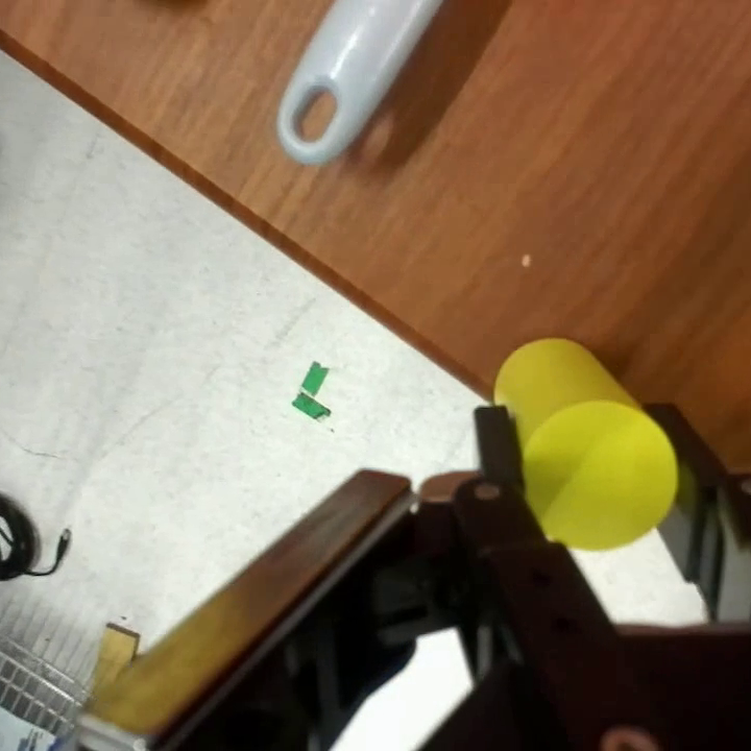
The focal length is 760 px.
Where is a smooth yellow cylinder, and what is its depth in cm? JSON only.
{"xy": [600, 460], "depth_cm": 14.4}
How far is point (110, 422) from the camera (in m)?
1.01
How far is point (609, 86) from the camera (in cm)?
18.5
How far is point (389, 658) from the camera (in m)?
0.12
